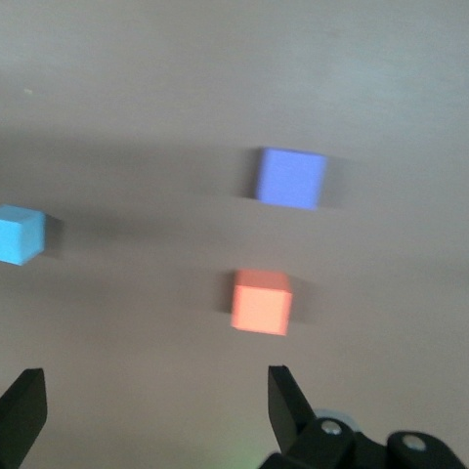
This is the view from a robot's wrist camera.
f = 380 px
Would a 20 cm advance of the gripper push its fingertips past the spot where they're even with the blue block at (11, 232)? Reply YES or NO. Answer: NO.
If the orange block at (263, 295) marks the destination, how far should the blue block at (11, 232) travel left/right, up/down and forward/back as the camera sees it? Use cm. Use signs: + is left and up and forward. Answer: [-32.2, -7.9, -2.3]
